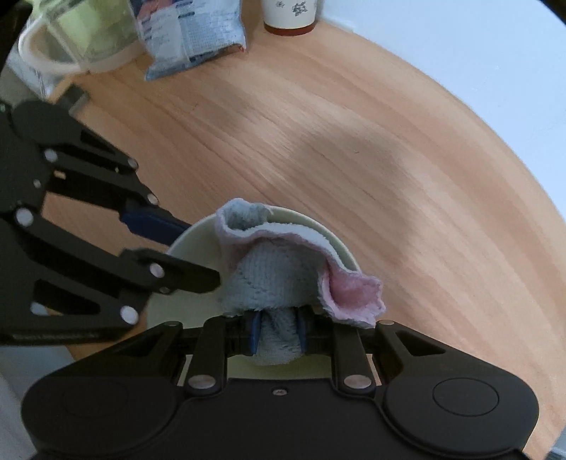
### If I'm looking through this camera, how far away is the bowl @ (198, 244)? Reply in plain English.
Approximately 5.0 in.

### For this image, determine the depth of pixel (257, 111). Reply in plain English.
Pixel (257, 111) sits about 8.6 in away.

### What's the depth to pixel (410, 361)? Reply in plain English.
Around 2.4 in.

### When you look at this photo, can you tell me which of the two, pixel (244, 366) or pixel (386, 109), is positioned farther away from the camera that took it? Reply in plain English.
That's pixel (386, 109).

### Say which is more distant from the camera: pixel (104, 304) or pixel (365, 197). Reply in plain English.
Pixel (365, 197), it's more distant.

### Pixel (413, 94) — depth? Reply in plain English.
Approximately 8.5 in.

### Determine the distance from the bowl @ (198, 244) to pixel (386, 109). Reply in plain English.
Just about 8.3 in.

